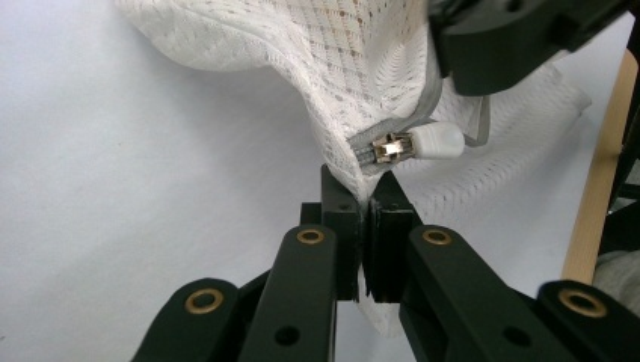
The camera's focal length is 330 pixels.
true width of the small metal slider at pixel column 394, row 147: 1.1 centimeters
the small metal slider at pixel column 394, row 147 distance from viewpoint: 9.6 centimeters
